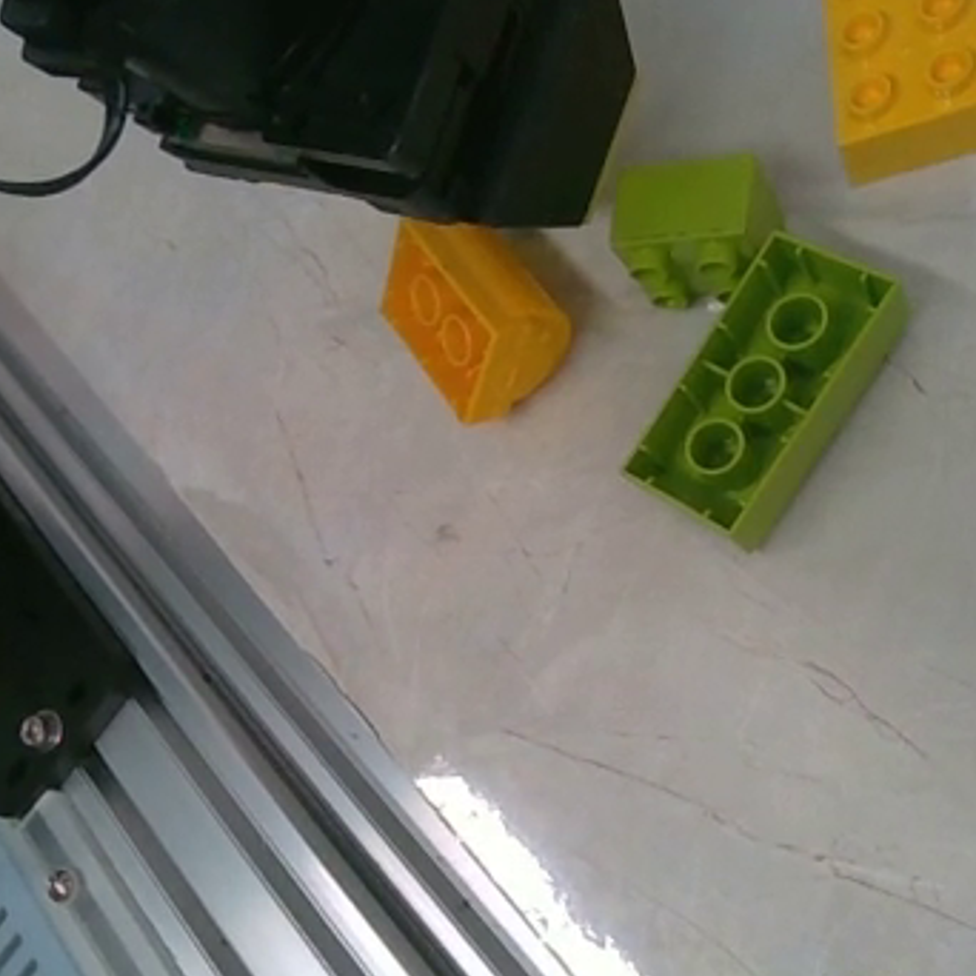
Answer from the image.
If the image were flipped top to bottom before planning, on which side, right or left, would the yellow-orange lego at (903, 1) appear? right
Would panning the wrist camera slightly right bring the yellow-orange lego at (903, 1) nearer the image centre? yes
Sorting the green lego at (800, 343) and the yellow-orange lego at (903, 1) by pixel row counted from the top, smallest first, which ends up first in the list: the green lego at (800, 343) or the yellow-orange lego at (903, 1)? the yellow-orange lego
